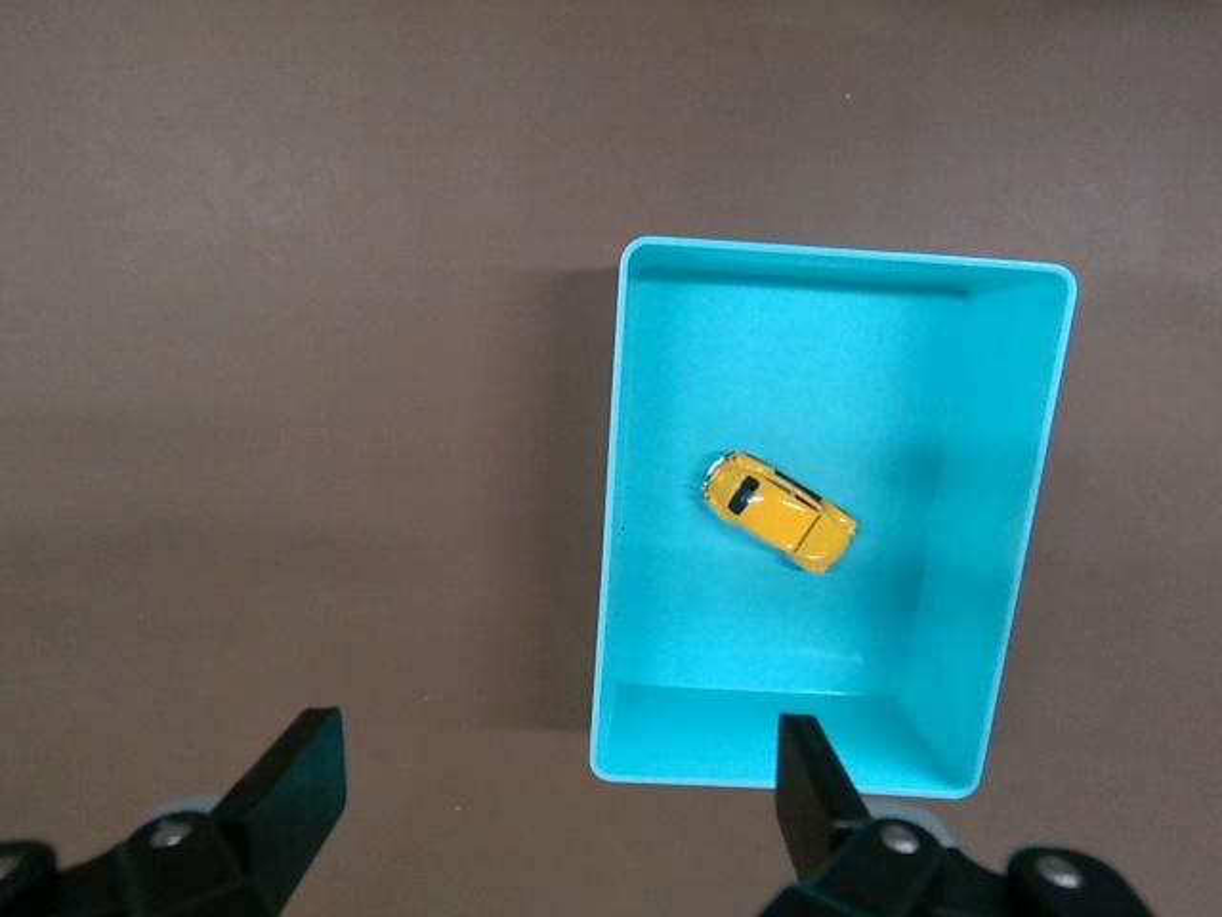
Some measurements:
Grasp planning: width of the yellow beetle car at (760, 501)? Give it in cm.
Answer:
4.3 cm
